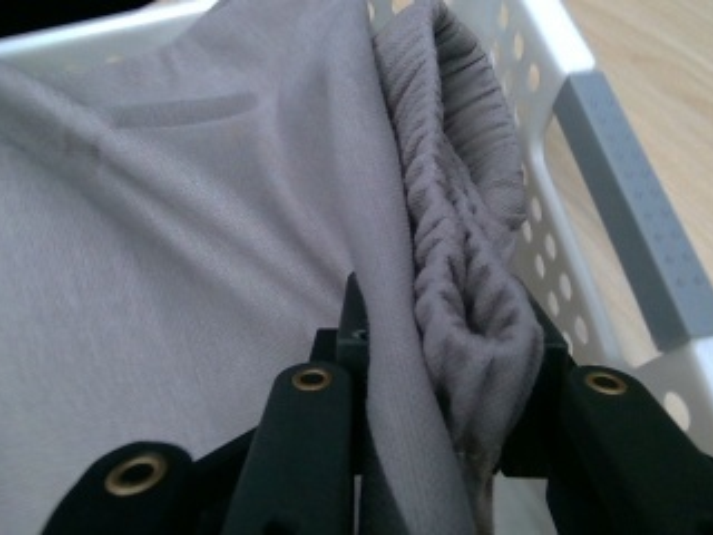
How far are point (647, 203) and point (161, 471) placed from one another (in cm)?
11.6

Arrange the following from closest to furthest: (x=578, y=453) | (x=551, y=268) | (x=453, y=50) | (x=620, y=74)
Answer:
1. (x=578, y=453)
2. (x=453, y=50)
3. (x=551, y=268)
4. (x=620, y=74)

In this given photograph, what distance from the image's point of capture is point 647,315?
11.3 centimetres

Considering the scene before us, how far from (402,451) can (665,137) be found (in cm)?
22.0

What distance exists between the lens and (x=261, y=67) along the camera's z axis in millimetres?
165

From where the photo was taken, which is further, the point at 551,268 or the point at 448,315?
the point at 551,268

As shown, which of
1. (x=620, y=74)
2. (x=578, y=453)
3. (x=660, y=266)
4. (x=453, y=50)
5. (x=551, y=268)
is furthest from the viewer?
(x=620, y=74)

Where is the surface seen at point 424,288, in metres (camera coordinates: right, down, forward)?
(0.012, 0.004, 0.082)

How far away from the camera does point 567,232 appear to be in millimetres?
154

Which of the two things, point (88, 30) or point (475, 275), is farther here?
point (88, 30)

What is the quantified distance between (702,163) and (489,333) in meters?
0.193

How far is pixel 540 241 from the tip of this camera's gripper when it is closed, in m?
0.076

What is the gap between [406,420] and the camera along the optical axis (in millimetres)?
69

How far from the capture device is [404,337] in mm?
77

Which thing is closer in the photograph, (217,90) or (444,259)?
(444,259)

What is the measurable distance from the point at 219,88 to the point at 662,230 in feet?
0.461

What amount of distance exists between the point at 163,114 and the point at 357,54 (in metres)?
0.071

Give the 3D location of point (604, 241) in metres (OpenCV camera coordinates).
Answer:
(0.105, -0.011, 0.198)

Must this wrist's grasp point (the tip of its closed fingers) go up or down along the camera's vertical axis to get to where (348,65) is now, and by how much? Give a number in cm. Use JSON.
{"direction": "up", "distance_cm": 6.0}

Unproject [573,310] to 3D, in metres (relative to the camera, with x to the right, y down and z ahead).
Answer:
(0.071, 0.014, 0.154)

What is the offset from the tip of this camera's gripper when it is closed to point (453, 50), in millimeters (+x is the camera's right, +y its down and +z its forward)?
(12, -68, 23)

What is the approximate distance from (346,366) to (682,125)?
22.2 centimetres

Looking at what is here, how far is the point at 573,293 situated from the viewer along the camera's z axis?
0.153m

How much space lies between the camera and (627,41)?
0.242 metres

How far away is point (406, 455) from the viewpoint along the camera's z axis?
6.6 cm

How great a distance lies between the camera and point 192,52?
17.1 cm

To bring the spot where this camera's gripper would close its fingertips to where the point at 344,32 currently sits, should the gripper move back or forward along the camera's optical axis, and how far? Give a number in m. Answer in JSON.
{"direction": "forward", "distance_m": 0.029}
